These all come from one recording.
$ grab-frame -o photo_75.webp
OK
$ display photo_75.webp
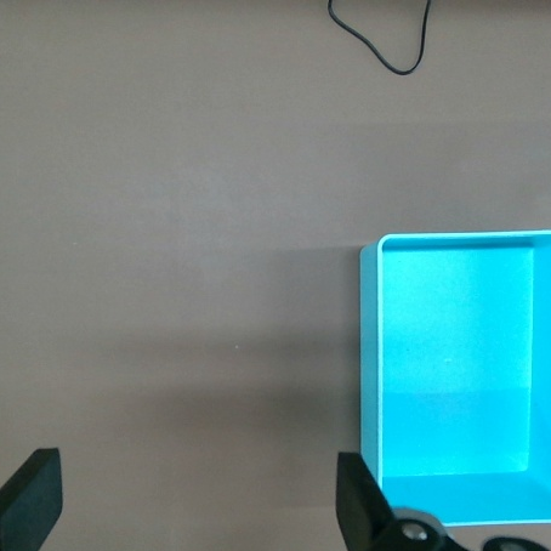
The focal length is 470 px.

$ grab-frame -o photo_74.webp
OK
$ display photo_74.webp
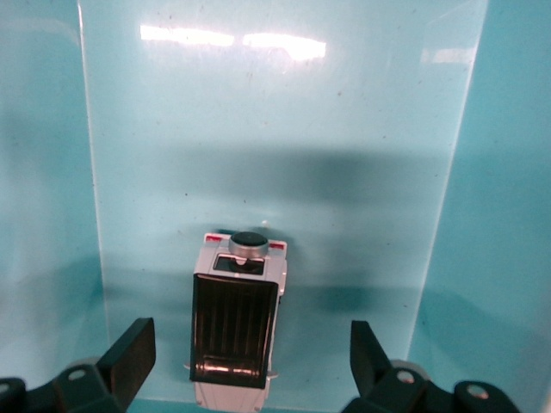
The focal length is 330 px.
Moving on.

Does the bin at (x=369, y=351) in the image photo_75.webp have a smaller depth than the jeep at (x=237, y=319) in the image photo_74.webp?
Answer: No.
